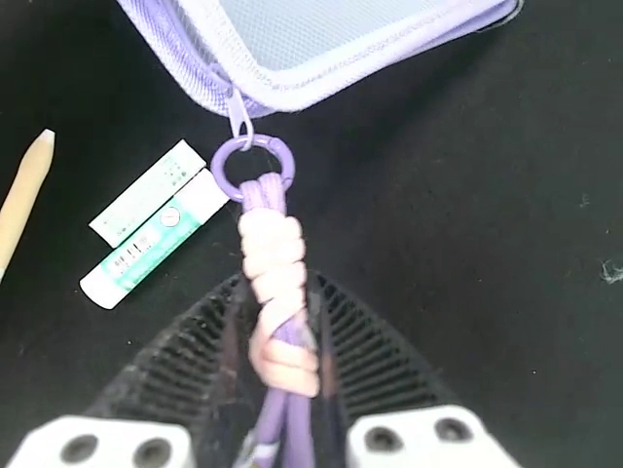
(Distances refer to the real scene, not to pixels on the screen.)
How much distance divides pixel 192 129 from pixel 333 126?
7.6cm

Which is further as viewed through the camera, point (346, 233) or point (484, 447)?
point (346, 233)

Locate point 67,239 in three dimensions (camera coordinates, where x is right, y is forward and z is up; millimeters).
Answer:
(-117, 218, -5)

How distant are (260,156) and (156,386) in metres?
0.167

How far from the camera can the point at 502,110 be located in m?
0.270

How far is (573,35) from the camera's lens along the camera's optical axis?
27.6cm

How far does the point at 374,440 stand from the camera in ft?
0.251

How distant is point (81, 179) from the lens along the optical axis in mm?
218

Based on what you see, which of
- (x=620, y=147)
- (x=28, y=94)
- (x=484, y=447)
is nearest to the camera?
(x=484, y=447)

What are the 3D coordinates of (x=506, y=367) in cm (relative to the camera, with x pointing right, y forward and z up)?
(13.0, 28.7, -8.8)

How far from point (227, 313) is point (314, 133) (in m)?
0.155

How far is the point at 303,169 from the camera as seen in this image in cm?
24.4

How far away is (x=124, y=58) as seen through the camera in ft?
0.714

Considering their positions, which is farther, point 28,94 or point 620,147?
point 620,147

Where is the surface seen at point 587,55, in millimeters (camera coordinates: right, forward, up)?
(179, 280, 111)

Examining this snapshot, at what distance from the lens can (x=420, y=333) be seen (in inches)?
10.64

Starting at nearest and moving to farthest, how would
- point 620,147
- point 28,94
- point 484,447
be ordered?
point 484,447 → point 28,94 → point 620,147

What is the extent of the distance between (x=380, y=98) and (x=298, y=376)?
18.1 centimetres

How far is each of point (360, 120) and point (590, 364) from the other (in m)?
0.232

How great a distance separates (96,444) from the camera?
7.3 cm

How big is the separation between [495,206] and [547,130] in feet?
0.192

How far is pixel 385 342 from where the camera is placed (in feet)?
0.329
